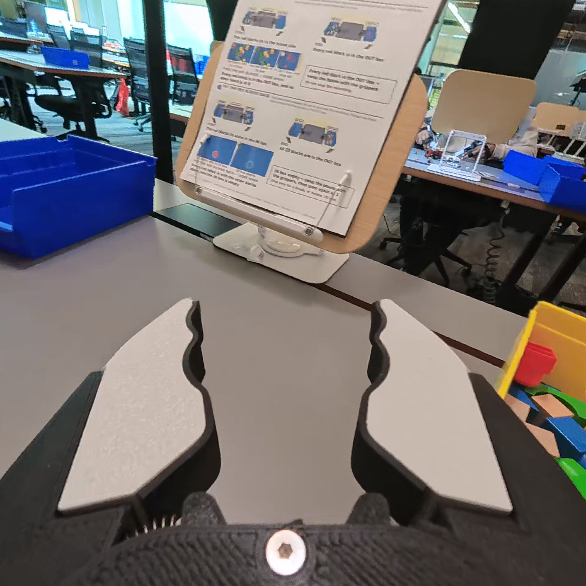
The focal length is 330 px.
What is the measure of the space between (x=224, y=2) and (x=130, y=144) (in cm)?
300.5

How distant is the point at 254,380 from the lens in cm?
35.3

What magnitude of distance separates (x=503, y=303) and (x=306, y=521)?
205.6 cm

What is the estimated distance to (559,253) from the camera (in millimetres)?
3176

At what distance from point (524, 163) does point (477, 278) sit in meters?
0.979

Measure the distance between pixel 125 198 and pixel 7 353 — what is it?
357 millimetres

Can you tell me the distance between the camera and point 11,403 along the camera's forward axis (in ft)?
0.929

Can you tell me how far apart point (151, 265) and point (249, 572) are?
0.526 m

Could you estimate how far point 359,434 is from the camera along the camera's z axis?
0.236ft

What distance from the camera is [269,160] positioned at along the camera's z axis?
496 millimetres

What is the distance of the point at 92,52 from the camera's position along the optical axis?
11.169 ft

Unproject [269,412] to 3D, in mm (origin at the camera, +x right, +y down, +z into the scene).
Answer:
(-24, 120, 321)

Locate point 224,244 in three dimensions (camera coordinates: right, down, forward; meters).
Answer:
(-0.123, -0.083, 0.606)

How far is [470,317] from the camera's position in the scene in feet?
1.766

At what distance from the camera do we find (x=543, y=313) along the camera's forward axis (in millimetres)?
389

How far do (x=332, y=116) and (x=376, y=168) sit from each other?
0.308ft

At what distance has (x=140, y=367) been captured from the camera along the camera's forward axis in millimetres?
88

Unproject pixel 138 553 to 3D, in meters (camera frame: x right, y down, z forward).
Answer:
(-0.023, 0.039, 0.046)
